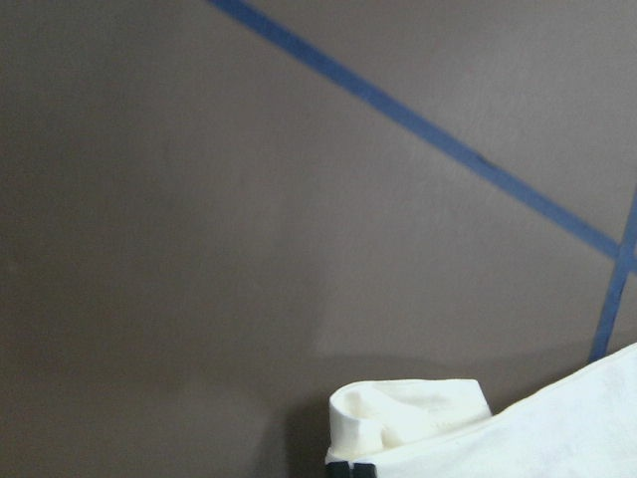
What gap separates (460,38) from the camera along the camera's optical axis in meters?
0.239

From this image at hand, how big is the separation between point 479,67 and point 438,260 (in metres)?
0.105

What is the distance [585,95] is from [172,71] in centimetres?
22.0

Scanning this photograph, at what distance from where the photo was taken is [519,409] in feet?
0.689

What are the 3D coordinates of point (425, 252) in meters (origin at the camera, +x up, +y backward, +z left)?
(-0.005, -0.221, -0.051)

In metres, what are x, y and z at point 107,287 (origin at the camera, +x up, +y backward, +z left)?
(-0.018, -0.182, 0.083)

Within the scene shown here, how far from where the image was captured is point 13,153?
6.84 inches

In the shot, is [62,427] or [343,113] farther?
[343,113]

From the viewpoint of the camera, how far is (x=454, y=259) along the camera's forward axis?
224 millimetres

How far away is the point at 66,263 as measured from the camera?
17.9 centimetres

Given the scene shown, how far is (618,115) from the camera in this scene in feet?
0.854

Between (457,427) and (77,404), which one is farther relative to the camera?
(457,427)

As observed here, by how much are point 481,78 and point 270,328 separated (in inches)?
6.55

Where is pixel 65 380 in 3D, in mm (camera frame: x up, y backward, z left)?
(-53, -175, 96)

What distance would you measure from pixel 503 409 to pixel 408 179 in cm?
12.0

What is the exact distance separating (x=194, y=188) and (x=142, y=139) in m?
0.029

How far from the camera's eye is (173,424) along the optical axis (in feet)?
0.599

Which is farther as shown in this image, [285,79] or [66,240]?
[285,79]

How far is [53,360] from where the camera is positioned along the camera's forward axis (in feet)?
0.572

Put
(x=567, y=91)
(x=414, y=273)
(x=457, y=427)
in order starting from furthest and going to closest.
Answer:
1. (x=567, y=91)
2. (x=414, y=273)
3. (x=457, y=427)

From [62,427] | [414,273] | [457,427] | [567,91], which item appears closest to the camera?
[62,427]

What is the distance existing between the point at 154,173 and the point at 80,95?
0.043 metres

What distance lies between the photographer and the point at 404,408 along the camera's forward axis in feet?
0.627
